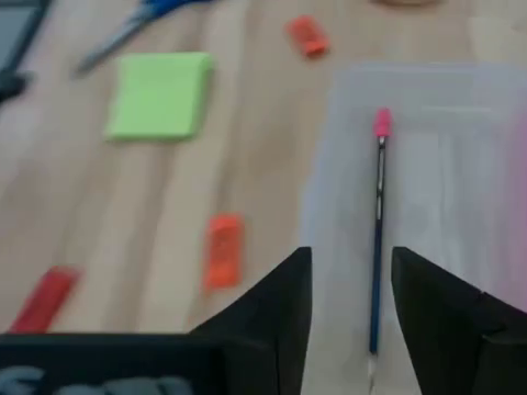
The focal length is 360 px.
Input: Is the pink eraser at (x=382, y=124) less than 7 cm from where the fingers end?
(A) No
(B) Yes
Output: A
